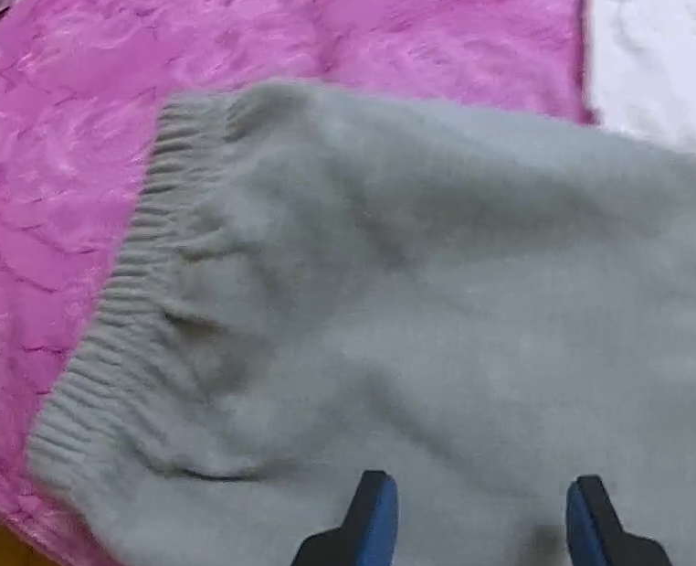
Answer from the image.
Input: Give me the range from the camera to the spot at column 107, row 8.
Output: It's roughly 30.6 cm from the lens.
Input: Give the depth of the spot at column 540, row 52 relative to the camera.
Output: Looks like 25.6 cm.
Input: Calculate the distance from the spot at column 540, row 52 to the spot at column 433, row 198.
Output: Just about 16.1 cm.
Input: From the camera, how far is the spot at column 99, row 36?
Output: Looks like 28.2 cm.
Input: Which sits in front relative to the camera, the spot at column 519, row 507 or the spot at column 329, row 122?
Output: The closer one is the spot at column 519, row 507.
